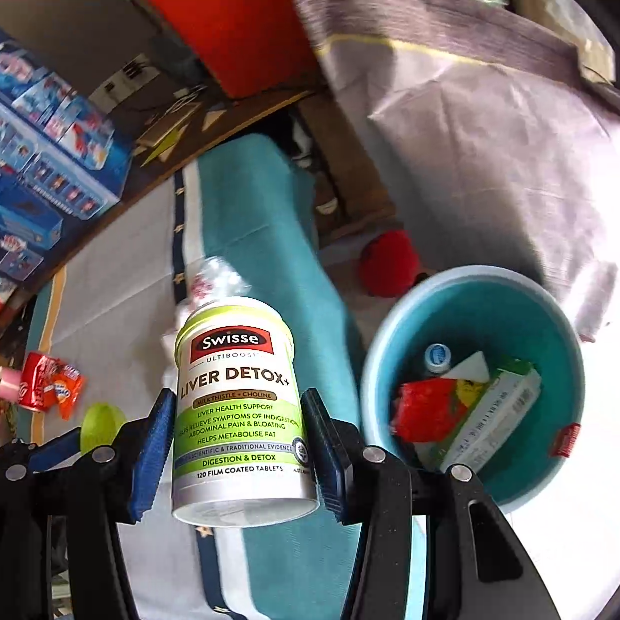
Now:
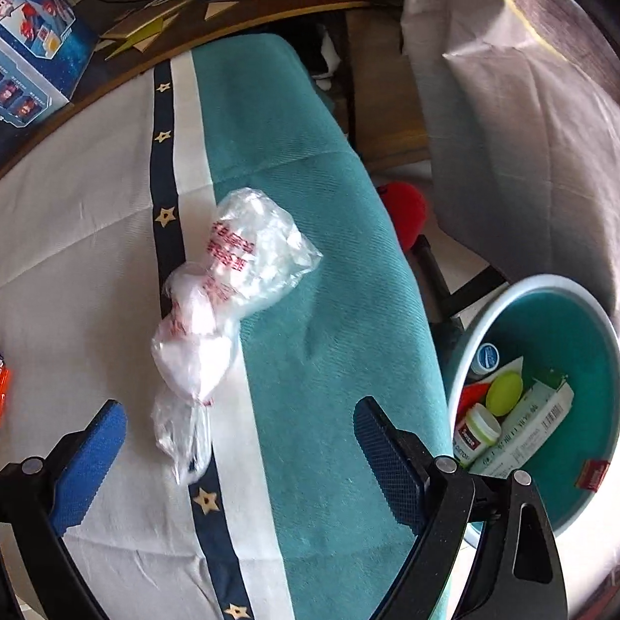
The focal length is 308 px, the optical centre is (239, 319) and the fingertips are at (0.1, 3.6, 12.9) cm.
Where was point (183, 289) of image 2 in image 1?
[181, 318]
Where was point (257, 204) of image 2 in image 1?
[215, 264]
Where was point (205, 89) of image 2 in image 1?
[204, 191]
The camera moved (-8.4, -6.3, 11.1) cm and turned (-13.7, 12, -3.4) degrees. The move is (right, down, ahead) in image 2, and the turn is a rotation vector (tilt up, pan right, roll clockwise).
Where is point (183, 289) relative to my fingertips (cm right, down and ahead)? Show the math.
In image 1: (181, 318)
Lens distortion: small
Without the rotation = (181, 318) rotated by (13.7, -12, 3.4) degrees = (109, 234)
Disparity in x = 109 − 183 = -74 px
Pixels from centre = 109 − 239 = -130 px
Depth = (focal length × move right − pixels from centre × move ahead) / disparity = (308 × (-8.4) − (-130) × 11.1) / (-74) = (-2587.2 − (-1443)) / (-74) = -1144.2 / (-74) = 15.5 cm
Right of the camera = (x − centre x) × depth / focal length = (183 − 239) × 15.5 / 308 = -2.8 cm
Down from the camera = (y − centre y) × depth / focal length = (289 − 319) × 15.5 / 308 = -1.5 cm
From the fingertips = (right, down, depth) − fingertips = (-2.8, -1.5, 15.5) − (0.1, 3.6, 12.9) = (-2.9, -5.1, 2.6) cm
Between the fingers? no
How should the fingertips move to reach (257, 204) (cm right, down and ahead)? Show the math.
In image 1: (215, 264)
Lens distortion: small
Without the rotation = (215, 264) rotated by (13.7, -12, 3.4) degrees = (149, 175)
Disparity in x = 149 − 257 = -108 px
Pixels from centre = 149 − 239 = -90 px
Depth = (focal length × move right − pixels from centre × move ahead) / disparity = (308 × (-8.4) − (-90) × 11.1) / (-108) = (-2587.2 − (-999)) / (-108) = -1588.2 / (-108) = 14.7 cm
Right of the camera ≈ 0.9 cm
Down from the camera ≈ -5.8 cm
From the fingertips = (right, down, depth) − fingertips = (0.9, -5.8, 14.7) − (0.1, 3.6, 12.9) = (0.8, -9.4, 1.8) cm
Between the fingers? no
